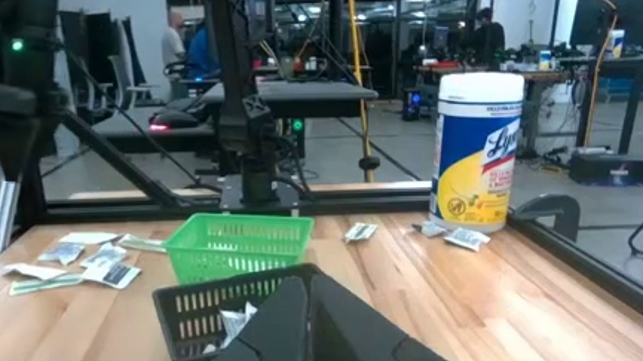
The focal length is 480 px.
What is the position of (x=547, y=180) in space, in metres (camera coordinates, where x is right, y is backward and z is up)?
(1.539, -3.509, -0.009)

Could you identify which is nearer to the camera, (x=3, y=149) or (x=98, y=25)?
(x=3, y=149)

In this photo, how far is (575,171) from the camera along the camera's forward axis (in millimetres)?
3413

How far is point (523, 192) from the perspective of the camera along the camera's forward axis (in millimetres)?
3219

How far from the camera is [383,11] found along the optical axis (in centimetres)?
454.2

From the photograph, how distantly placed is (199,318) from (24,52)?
1.040ft

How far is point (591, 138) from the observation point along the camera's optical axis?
4.007 metres

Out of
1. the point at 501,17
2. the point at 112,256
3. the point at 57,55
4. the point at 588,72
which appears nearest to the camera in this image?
the point at 57,55

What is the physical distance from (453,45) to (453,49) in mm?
38

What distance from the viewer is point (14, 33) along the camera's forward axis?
0.450 m

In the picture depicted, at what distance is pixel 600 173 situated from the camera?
132.40 inches

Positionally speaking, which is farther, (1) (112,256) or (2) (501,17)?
(2) (501,17)

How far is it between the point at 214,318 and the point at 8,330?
208 millimetres

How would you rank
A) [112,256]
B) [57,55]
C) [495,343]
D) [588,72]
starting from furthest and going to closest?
[588,72], [112,256], [57,55], [495,343]

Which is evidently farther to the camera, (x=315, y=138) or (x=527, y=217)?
(x=315, y=138)

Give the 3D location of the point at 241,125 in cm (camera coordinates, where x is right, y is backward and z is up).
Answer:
(-12.0, -70.5, 8.0)

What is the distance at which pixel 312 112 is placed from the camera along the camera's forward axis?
126.2 cm

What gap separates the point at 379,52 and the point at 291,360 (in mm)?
4740

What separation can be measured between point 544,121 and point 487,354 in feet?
13.941

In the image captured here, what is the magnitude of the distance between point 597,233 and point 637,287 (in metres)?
2.293

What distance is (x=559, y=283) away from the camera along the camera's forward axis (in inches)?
21.63

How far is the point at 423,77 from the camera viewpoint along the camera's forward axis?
449.6 cm

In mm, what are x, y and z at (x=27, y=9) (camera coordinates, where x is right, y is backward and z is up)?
(-288, -450, 168)
